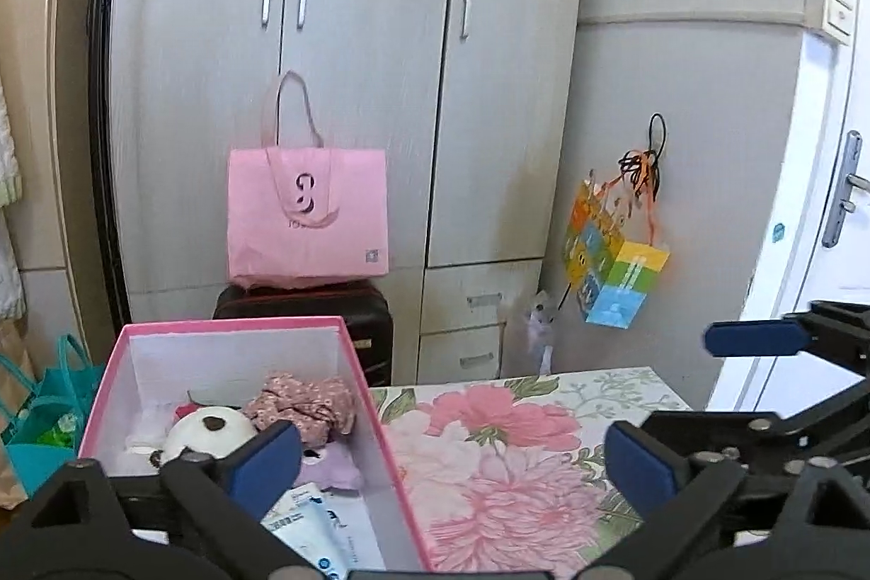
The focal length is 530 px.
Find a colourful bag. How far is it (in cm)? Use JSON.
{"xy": [611, 271], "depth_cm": 96.4}
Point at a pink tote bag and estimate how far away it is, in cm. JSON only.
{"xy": [305, 210], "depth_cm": 97.7}
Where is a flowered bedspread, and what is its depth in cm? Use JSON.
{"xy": [502, 469], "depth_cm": 47.1}
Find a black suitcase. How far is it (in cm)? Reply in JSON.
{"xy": [356, 303], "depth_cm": 103.4}
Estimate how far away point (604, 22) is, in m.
1.11
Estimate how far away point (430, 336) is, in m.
1.38
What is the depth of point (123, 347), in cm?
39.0
